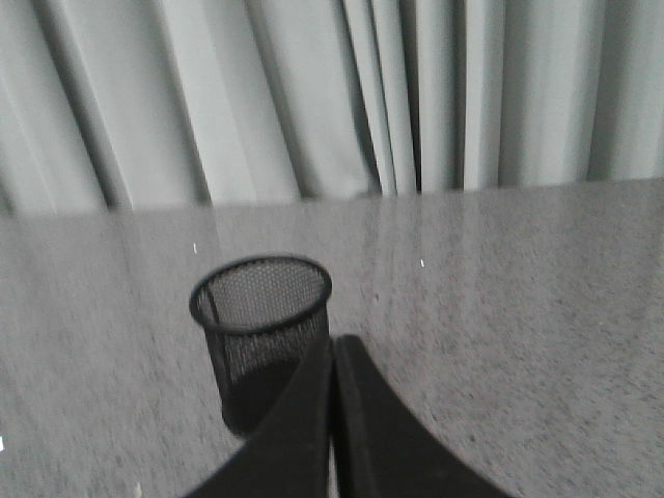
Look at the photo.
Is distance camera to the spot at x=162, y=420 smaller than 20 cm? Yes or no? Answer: No.
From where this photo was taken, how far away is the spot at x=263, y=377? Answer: 31.2 cm.
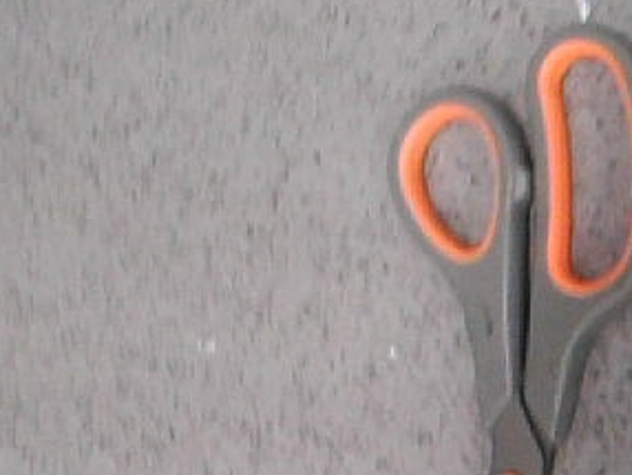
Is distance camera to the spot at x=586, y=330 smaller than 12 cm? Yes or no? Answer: No.
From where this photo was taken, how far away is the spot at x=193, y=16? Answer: 37.0 cm.
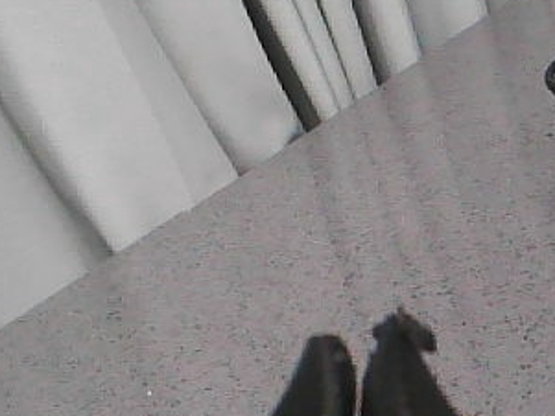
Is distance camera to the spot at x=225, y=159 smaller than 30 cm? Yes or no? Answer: No.
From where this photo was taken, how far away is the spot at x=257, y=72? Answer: 83.4 cm.
